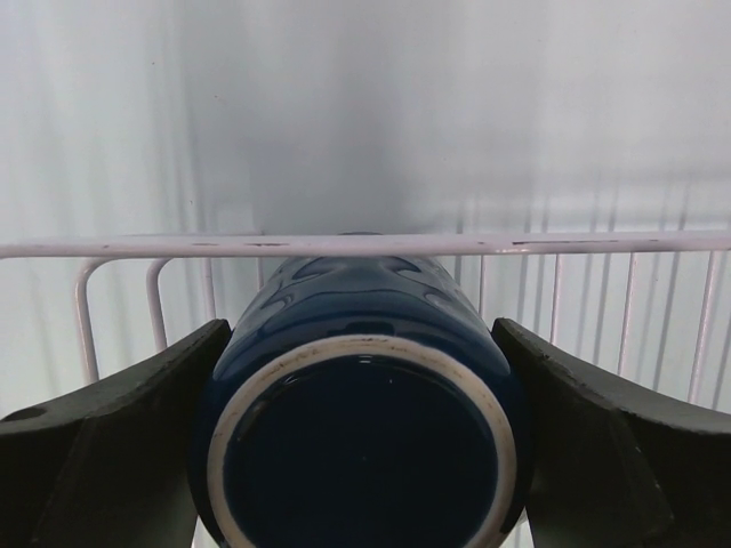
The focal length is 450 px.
Operator: How far away from the viewer does the dark blue mug at pixel (360,344) sit in millimetres?
Robot: Approx. 89 mm.
Operator: Camera distance of the spot at pixel (703,225) in millimetres?
Robot: Approx. 190 mm.
Operator: Check whether the spot at pixel (404,345) lies at a greater depth than the spot at pixel (95,292). Answer yes or no.
Robot: No.
Operator: How far away from the viewer does the spot at pixel (335,456) sit in millimetres?
Robot: Approx. 92 mm.
Operator: Camera-to-spot at pixel (159,397) range in millimetres?
Robot: Approx. 96 mm.
Operator: depth from camera for the spot at pixel (682,127)
[millimetres]
Robot: Approx. 179 mm.
